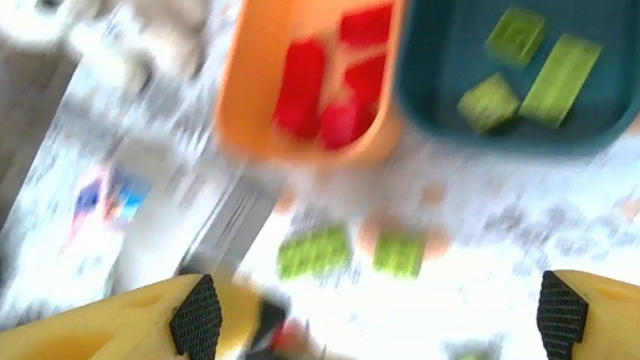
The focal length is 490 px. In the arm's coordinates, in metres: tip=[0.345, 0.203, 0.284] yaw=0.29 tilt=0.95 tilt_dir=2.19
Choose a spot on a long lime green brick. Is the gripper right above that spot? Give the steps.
Long lime green brick: pixel (571, 62)
Going straight down, the gripper lands at: (550, 324)
Offset right in the picture ≈ 0.047 m
Offset up in the picture ≈ 0.176 m
Picture right, in the arm's axes = (cos(yaw), sin(yaw)) = (cos(0.29), sin(0.29)) = (0.958, 0.286)
Picture up, in the arm's axes = (-sin(yaw), cos(yaw)) = (-0.286, 0.958)
Move = offset right × picture right + offset up × picture up = 0.047 × (0.958, 0.286) + 0.176 × (-0.286, 0.958) = (-0.005, 0.182) m
New position = tip + move = (0.345, 0.203) + (-0.005, 0.182) = (0.340, 0.385) m
Length of the move = √((-0.005)² + 0.182²) = 0.182 m
Lined up (within 0.02 m)? 0.182 ≥ 0.02, so no
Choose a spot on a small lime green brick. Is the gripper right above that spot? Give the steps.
Small lime green brick: pixel (515, 40)
Going straight down, the gripper lands at: (550, 324)
Offset right in the picture ≈ 0.011 m (measured parallel to the ground, though from here the point appears left of the landing spot)
Offset up in the picture ≈ 0.199 m
Picture right, in the arm's axes = (cos(yaw), sin(yaw)) = (cos(0.29), sin(0.29)) = (0.958, 0.286)
Picture up, in the arm's axes = (-sin(yaw), cos(yaw)) = (-0.286, 0.958)
Move = offset right × picture right + offset up × picture up = 0.011 × (0.958, 0.286) + 0.199 × (-0.286, 0.958) = (-0.046, 0.194) m
New position = tip + move = (0.345, 0.203) + (-0.046, 0.194) = (0.299, 0.397) m
Length of the move = √((-0.046)² + 0.194²) = 0.199 m
Lined up (within 0.02 m)? 0.199 ≥ 0.02, so no
